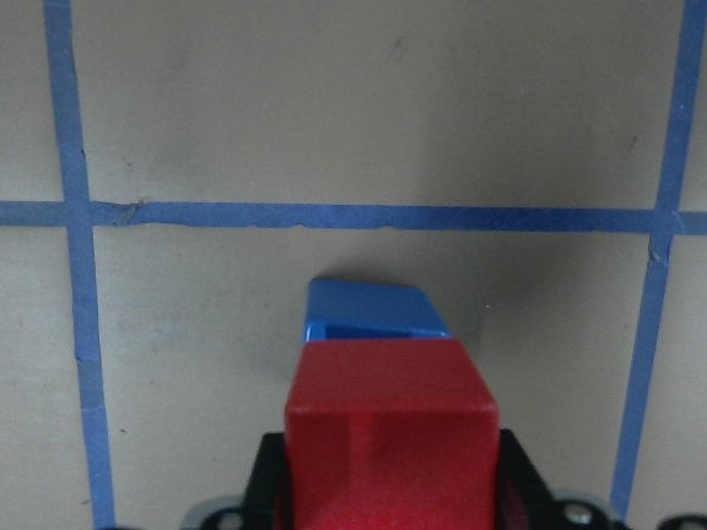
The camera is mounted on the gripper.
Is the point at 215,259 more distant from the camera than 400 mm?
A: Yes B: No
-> B: No
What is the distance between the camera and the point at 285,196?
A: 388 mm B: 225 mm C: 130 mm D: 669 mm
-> B: 225 mm
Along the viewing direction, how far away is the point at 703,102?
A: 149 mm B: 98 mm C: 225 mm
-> C: 225 mm
